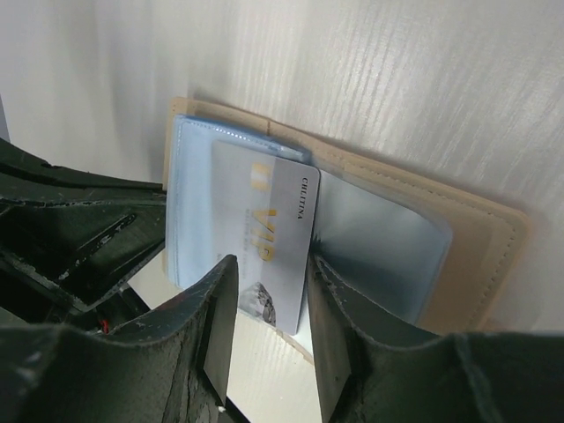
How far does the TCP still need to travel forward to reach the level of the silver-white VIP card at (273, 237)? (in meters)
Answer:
0.008 meters
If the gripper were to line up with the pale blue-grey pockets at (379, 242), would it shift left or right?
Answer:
right
